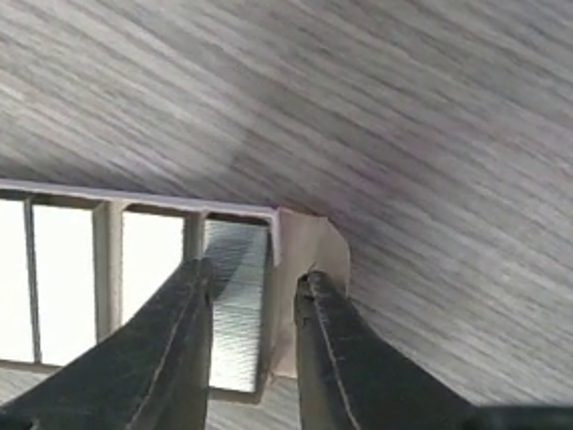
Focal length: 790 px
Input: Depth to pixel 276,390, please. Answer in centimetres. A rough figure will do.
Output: 17 centimetres, roughly.
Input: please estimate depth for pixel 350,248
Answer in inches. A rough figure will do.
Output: Roughly 6 inches.
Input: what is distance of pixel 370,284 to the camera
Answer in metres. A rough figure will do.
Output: Roughly 0.16 metres.
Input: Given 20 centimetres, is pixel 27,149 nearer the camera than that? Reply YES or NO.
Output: YES
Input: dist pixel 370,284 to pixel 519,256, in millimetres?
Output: I get 29 millimetres.
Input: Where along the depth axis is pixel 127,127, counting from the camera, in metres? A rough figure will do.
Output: 0.15 metres from the camera.
